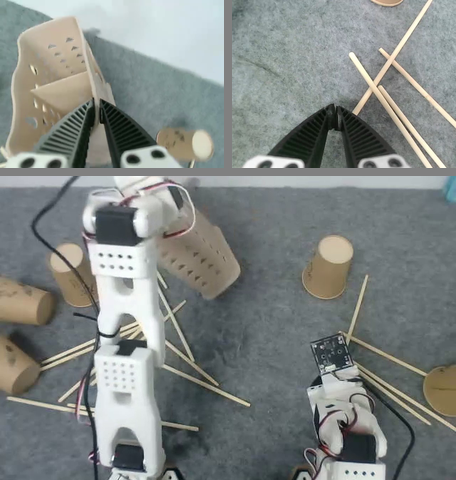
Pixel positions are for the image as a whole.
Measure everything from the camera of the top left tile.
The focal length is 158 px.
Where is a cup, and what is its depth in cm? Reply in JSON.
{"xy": [185, 142], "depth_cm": 28.7}
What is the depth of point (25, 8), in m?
0.332
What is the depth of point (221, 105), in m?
0.461
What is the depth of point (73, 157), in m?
0.075
